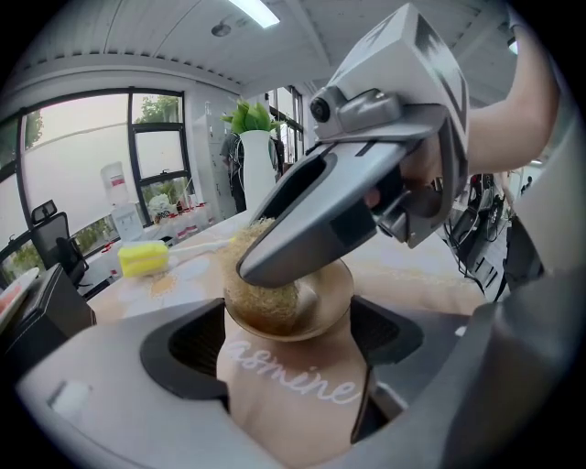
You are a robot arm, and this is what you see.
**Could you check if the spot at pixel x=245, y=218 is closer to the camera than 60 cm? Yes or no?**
Yes

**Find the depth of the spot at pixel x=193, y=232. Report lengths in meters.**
I'd say 2.002 m.

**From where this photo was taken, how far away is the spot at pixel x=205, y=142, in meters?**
Its depth is about 1.700 m.

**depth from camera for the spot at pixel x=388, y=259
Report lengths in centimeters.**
About 19.8 cm.

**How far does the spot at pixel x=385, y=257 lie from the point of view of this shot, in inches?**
About 8.0 in from the camera.

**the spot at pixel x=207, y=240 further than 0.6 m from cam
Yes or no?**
No

